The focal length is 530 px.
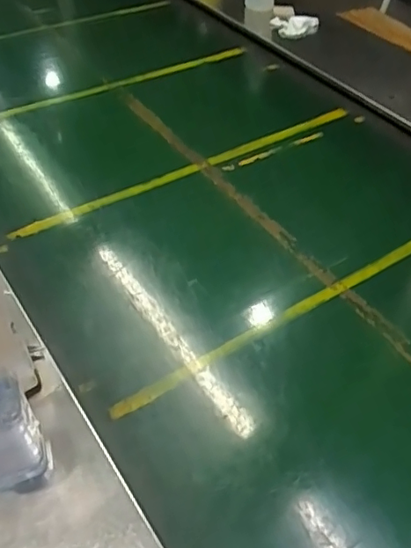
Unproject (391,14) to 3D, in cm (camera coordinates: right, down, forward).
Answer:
(58.4, -81.7, 161.4)

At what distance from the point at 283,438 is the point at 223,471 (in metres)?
0.08

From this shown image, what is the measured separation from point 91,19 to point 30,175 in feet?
2.15

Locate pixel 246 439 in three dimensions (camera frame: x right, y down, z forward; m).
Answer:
(0.047, 0.183, 0.594)

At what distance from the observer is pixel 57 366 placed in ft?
2.08

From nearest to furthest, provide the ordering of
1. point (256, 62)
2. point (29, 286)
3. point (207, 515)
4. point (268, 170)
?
point (207, 515) → point (29, 286) → point (268, 170) → point (256, 62)

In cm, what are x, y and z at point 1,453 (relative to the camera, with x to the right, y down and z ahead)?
(-17.7, 15.6, 48.5)

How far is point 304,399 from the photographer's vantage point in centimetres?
61.9

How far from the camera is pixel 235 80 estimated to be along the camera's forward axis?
126.2cm

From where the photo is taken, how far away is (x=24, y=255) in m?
0.80

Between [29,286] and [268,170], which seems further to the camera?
[268,170]

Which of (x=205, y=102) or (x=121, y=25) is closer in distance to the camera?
(x=205, y=102)

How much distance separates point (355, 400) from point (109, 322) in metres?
0.33

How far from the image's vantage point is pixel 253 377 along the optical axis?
0.64m

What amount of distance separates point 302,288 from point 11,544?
455 mm

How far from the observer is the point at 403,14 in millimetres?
1586

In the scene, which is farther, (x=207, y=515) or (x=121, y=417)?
(x=121, y=417)

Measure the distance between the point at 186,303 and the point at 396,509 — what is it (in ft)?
1.17

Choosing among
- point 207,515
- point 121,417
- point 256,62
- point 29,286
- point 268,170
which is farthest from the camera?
point 256,62

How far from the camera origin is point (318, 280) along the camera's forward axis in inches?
29.59

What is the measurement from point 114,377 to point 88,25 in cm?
107.1

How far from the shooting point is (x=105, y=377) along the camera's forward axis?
0.65 meters

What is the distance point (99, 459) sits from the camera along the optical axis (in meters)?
0.55
